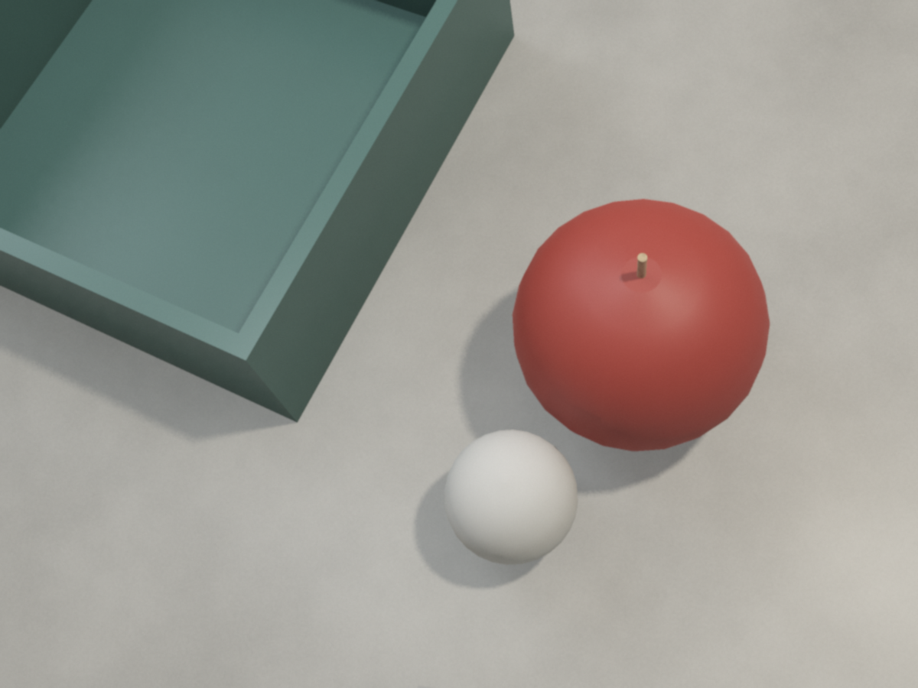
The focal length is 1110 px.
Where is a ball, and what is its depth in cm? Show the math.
Position in the image: (511, 497)
Edge pixels: (507, 430), (514, 563)
Apparent size = sqrt((514 - 507)**2 + (563 - 430)**2) = 133 px
Real size ~ 3.8 cm
Depth = focal length * real size / apparent size = 1110 * 3.8 / 133 = 31.7 cm
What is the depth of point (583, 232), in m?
0.312
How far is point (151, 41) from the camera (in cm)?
43.6
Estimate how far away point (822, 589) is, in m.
0.328
